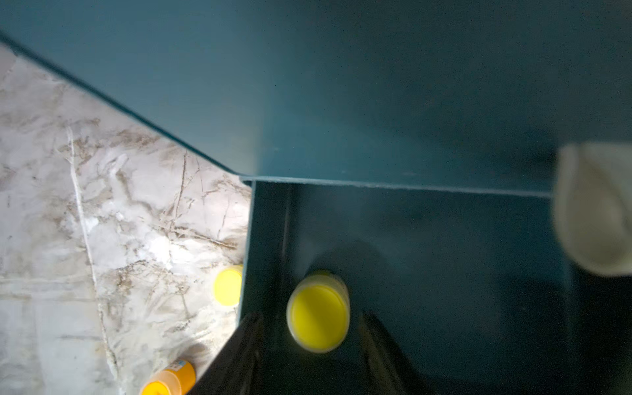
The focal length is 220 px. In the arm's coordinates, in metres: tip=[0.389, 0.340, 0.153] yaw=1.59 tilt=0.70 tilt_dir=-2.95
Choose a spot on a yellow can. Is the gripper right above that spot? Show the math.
Yellow can: pixel (319, 310)
Going straight down, the gripper lands at: (318, 309)
Gap right in the image ≈ 0.000 m
Gap up in the image ≈ 0.000 m
Image right, in the arm's axes = (cos(yaw), sin(yaw)) = (cos(1.59), sin(1.59)) = (-0.019, 1.000)
Image up, in the arm's axes = (-sin(yaw), cos(yaw)) = (-1.000, -0.019)
Move = gap right × image right + gap up × image up = 0.000 × (-0.019, 1.000) + 0.000 × (-1.000, -0.019) = (0.000, 0.000) m
New position = tip + move = (0.389, 0.340) + (0.000, 0.000) = (0.389, 0.340) m
Length of the move = √(0.000² + 0.000²) = 0.000 m
Lined up (within 0.02 m)? 0.000 < 0.02, so yes
